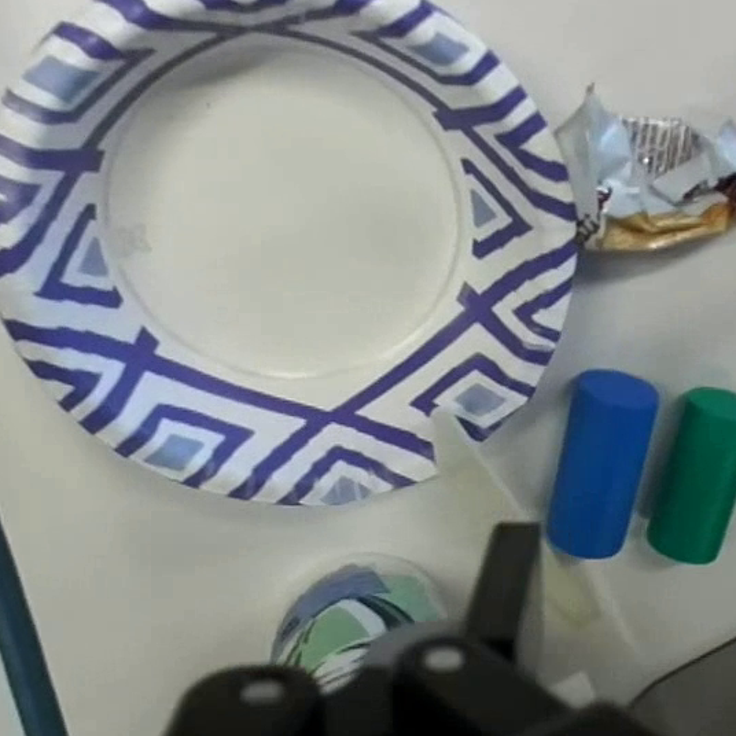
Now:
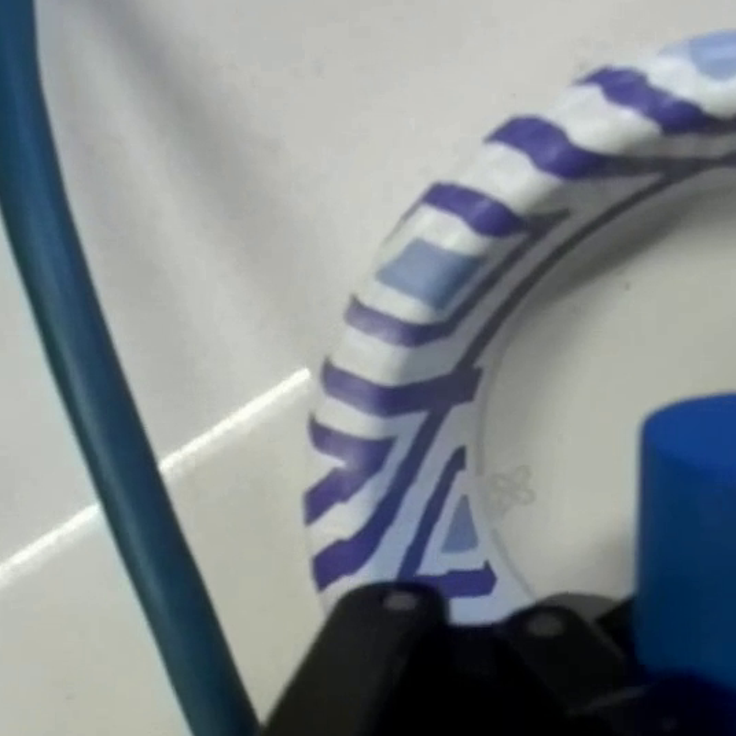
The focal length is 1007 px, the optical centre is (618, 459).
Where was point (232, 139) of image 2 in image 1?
out of view
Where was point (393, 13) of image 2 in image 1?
out of view
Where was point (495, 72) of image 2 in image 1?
out of view
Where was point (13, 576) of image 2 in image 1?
out of view
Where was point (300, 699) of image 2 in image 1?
on the gripper
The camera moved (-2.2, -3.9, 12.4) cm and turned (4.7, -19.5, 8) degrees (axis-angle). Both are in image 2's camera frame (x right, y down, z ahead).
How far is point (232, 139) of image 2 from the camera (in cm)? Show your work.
Same point in image 1: out of view, so can't triangulate
Depth ≈ 16.4 cm
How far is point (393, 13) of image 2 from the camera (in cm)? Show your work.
Same point in image 1: out of view, so can't triangulate
Depth ≈ 15.8 cm
